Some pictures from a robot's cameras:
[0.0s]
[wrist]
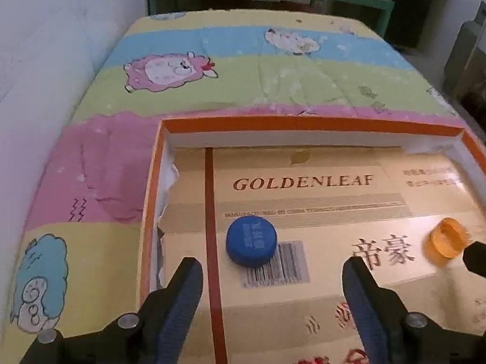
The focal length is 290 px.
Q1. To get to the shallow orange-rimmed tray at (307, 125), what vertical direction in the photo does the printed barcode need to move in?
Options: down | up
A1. up

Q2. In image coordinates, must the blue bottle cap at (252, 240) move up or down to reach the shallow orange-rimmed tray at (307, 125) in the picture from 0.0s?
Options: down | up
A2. up

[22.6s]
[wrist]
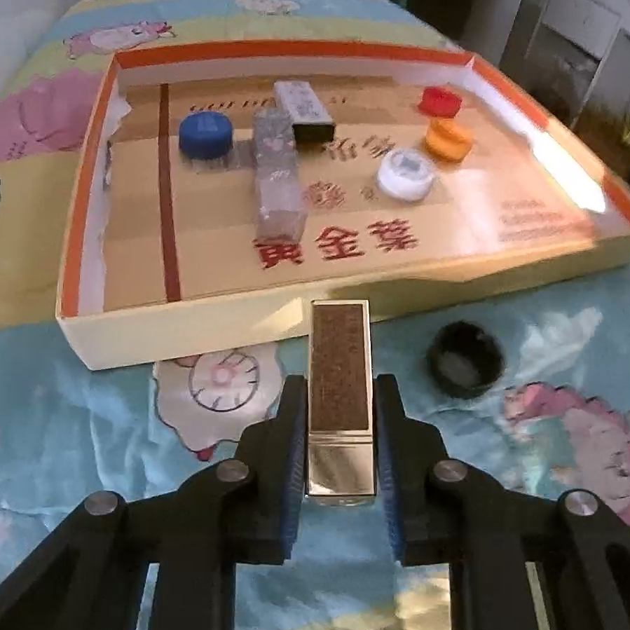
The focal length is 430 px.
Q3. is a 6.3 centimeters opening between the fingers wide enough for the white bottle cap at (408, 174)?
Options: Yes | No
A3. Yes

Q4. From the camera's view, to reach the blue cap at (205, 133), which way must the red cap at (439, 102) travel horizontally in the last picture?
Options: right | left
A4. left

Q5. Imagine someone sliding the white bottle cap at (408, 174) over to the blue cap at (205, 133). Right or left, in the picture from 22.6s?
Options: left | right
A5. left

